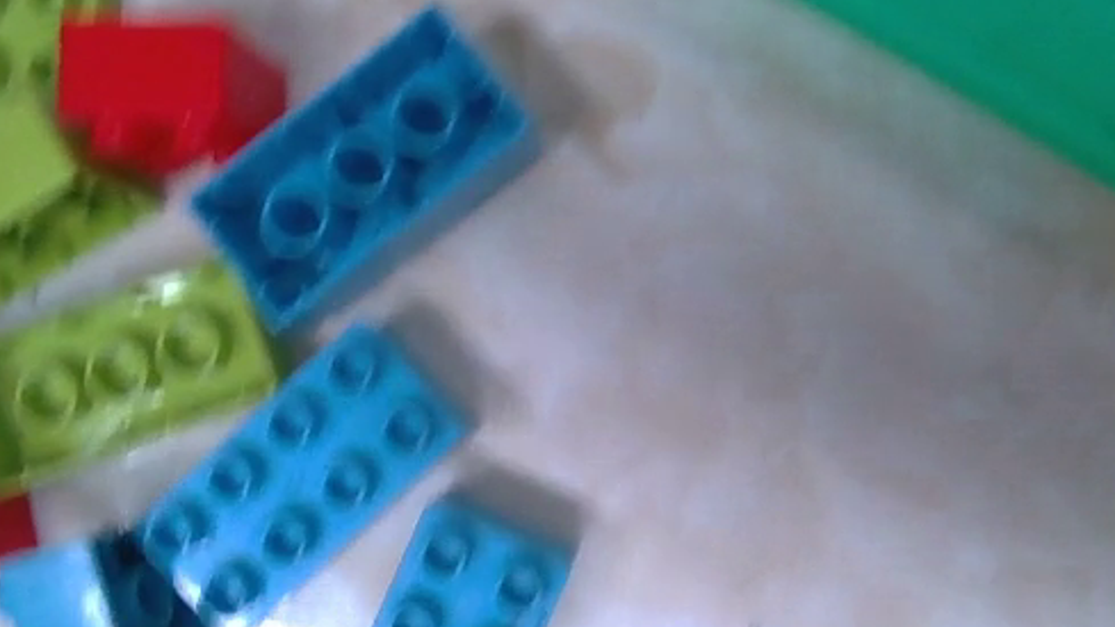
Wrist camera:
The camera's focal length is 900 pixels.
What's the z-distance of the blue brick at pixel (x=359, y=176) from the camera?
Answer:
7.0 inches
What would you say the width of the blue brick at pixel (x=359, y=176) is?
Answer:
1.3 inches
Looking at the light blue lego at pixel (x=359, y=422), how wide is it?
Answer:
1.2 inches
